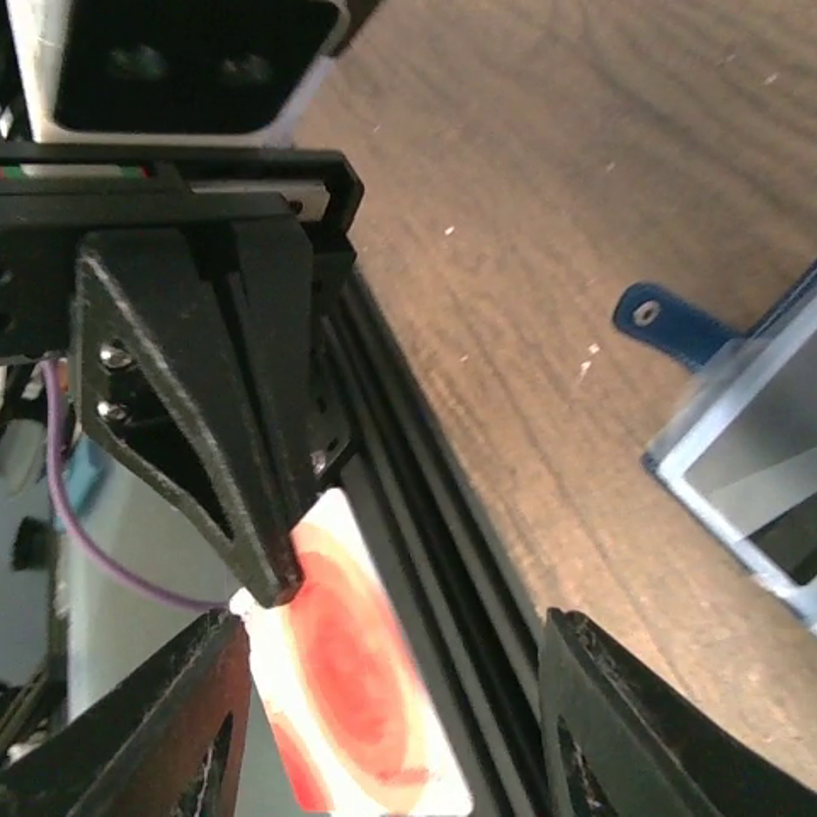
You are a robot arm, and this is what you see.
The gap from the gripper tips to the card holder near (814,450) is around 7.2 inches.
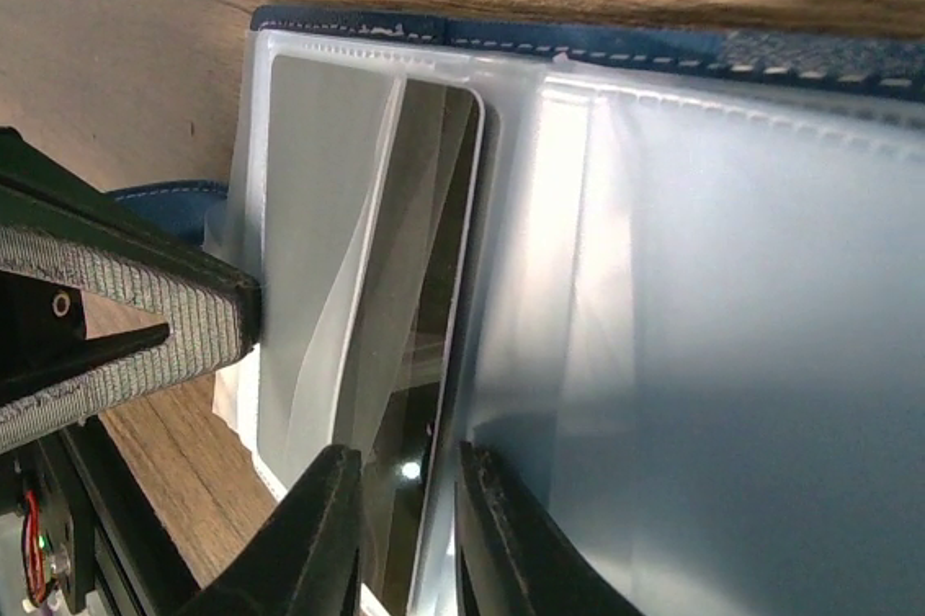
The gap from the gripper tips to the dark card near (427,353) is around 0.8 inches.
